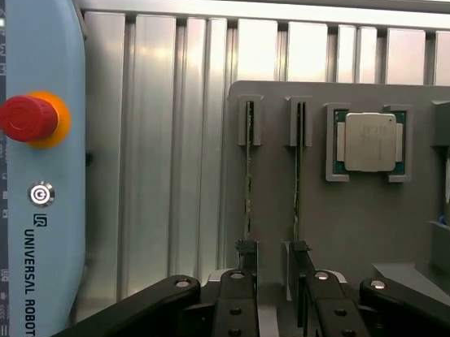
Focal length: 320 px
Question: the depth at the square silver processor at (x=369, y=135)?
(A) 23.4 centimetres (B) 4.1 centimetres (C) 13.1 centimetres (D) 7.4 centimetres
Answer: (A)

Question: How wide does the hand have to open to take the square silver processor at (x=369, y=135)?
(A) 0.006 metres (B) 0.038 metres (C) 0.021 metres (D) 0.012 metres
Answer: (B)

